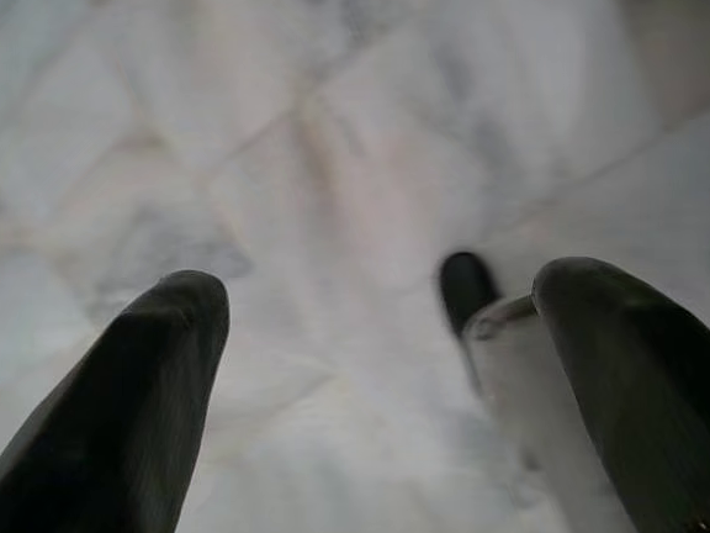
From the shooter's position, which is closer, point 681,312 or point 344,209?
point 681,312

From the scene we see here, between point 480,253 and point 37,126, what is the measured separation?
2.264 feet

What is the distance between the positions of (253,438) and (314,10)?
21.94 inches

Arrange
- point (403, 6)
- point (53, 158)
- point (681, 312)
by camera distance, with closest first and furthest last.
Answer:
point (681, 312)
point (403, 6)
point (53, 158)

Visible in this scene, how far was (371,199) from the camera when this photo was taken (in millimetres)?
616

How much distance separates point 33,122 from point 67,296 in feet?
0.92

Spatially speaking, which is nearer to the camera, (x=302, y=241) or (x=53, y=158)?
(x=302, y=241)

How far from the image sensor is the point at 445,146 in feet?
1.96

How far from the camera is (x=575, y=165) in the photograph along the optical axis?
22.79 inches

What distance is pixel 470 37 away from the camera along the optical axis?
580 mm

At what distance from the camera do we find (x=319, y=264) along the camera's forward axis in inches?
24.93

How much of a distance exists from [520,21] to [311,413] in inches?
21.45

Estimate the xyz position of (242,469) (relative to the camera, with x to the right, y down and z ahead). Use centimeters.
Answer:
(-15.4, 27.7, 68.3)

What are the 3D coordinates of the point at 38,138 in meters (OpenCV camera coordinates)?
(-0.486, -0.196, 0.755)

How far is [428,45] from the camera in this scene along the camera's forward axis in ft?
1.93

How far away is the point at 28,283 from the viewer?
75.6cm

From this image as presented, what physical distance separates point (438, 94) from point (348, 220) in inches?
7.31

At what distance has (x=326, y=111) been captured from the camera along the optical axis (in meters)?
0.61

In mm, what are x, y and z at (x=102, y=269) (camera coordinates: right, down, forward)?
(-358, 4, 702)

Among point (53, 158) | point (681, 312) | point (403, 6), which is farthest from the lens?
point (53, 158)

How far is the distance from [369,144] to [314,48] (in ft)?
0.45

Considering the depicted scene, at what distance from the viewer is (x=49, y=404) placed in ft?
0.20
